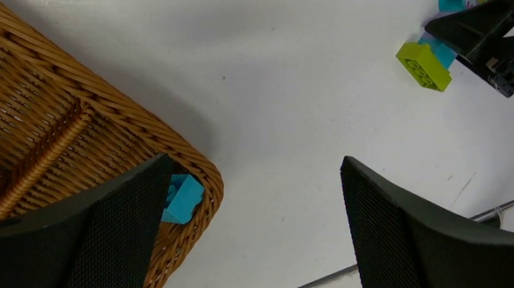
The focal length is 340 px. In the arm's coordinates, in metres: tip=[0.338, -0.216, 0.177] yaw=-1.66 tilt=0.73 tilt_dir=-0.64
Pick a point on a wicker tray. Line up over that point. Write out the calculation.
Wicker tray: pixel (66, 132)
Where the gripper would land: (181, 91)
Offset right in the picture ≈ -0.082 m
Offset up in the picture ≈ -0.009 m
Picture right, in the arm's axes = (cos(yaw), sin(yaw)) = (cos(-1.66), sin(-1.66)) = (-0.089, -0.996)
Picture up, in the arm's axes = (-sin(yaw), cos(yaw)) = (0.996, -0.089)
Move = offset right × picture right + offset up × picture up = -0.082 × (-0.089, -0.996) + (-0.009) × (0.996, -0.089) = (-0.002, 0.082) m
New position = tip + move = (0.338, -0.216) + (-0.002, 0.082) = (0.336, -0.134) m
Distance to move = √((-0.002)² + 0.082²) = 0.082 m
Lined up to begin with (within 0.02 m)? 0.082 ≥ 0.02, so no
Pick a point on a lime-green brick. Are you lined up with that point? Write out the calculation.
Lime-green brick: pixel (417, 56)
Where the gripper would land: (181, 91)
Offset right in the picture ≈ 0.242 m
Offset up in the picture ≈ 0.026 m
Picture right, in the arm's axes = (cos(yaw), sin(yaw)) = (cos(-1.66), sin(-1.66)) = (-0.089, -0.996)
Picture up, in the arm's axes = (-sin(yaw), cos(yaw)) = (0.996, -0.089)
Move = offset right × picture right + offset up × picture up = 0.242 × (-0.089, -0.996) + 0.026 × (0.996, -0.089) = (0.004, -0.243) m
New position = tip + move = (0.338, -0.216) + (0.004, -0.243) = (0.342, -0.459) m
Distance to move = √(0.004² + (-0.243)²) = 0.243 m
Lined up (within 0.02 m)? 0.243 ≥ 0.02, so no
